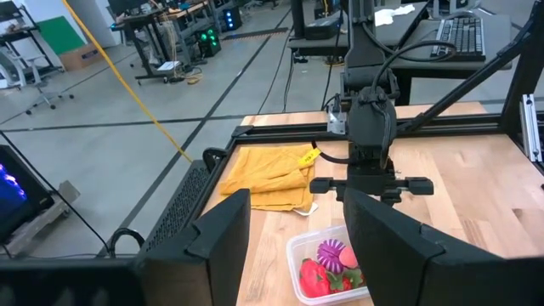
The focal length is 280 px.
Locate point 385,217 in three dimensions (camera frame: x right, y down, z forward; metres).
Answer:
(0.032, 0.018, 0.079)

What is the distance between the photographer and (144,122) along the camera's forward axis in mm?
3290

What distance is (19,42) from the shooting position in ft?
16.207

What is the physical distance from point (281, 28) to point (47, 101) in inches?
174.32

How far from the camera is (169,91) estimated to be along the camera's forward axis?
4027 mm

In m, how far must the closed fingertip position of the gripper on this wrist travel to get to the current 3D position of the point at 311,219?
0.488

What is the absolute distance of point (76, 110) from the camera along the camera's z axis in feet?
13.300

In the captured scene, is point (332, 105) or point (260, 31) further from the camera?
point (260, 31)

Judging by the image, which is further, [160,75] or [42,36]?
[42,36]

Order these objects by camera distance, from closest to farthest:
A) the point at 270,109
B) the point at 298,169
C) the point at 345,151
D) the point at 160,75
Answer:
the point at 298,169
the point at 345,151
the point at 270,109
the point at 160,75

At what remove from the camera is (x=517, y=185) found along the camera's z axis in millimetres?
555

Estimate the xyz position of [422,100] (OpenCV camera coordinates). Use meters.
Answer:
(1.225, -0.454, 2.252)

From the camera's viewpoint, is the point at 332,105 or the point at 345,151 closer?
the point at 345,151

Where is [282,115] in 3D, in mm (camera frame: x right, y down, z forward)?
(30, -142, 963)

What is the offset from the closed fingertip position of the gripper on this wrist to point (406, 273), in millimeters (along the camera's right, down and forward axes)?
(22, 9, -44)

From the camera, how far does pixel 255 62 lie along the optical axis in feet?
14.504

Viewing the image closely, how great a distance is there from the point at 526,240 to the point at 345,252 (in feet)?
1.030

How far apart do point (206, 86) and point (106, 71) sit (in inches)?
114.43

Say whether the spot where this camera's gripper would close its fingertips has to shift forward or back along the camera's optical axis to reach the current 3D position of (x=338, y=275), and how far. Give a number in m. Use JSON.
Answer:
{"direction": "forward", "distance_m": 0.323}

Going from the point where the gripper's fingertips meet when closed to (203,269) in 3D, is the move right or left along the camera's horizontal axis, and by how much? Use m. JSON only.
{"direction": "left", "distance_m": 0.025}

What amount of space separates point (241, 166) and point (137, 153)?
2363mm

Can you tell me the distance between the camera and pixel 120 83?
4751mm

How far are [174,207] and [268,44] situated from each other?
4727 mm

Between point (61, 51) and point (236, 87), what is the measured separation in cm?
439.6

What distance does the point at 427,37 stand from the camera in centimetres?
113.0

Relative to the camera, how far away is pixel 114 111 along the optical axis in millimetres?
3734

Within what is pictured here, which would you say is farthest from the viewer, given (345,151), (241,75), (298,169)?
(241,75)
